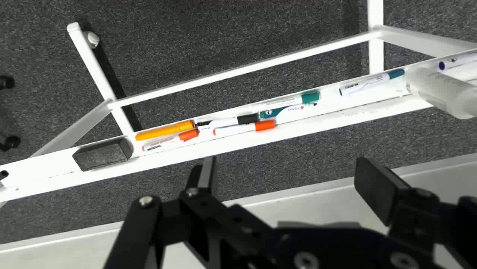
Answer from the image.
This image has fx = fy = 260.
If the arm picks up the black eraser at pixel (108,152) and sets it down on the blue-ended marker at pixel (356,86), is its sideways motion in the image leftward? Format: JSON Answer: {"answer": "no"}
With the camera held level facing south, which way from centre lies the blue-ended marker at pixel (356,86), east or west? Format: JSON Answer: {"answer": "west"}
Which side of the photo, top or bottom, should a crop start from so that the black eraser at pixel (108,152) disappears before the blue-ended marker at pixel (356,86)? Format: JSON Answer: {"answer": "bottom"}
